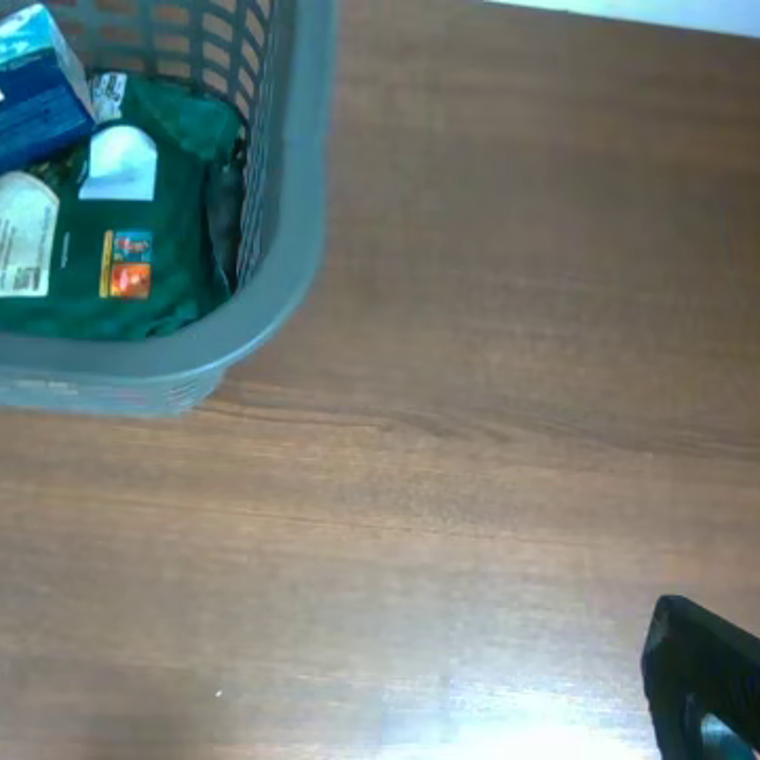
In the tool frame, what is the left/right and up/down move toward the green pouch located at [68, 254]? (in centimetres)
14.5 centimetres left, then 3.0 centimetres down
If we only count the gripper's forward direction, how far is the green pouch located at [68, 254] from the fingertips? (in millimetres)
Approx. 327 millimetres
